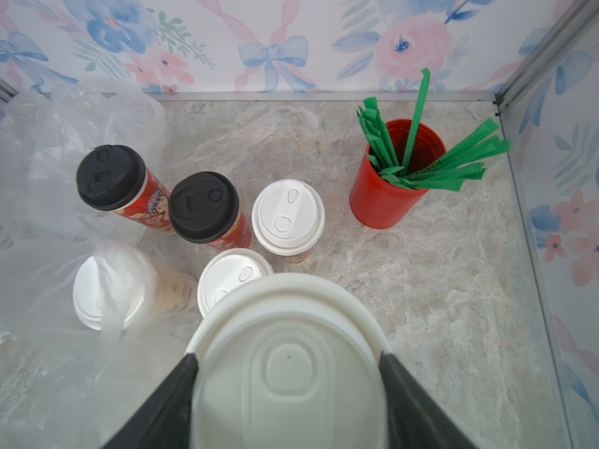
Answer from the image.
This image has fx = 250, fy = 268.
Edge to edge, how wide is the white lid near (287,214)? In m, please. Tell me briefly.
roughly 0.089 metres
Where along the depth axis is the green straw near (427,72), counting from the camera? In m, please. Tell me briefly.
0.309 metres, roughly.
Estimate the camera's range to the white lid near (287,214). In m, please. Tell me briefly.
0.301 metres from the camera.
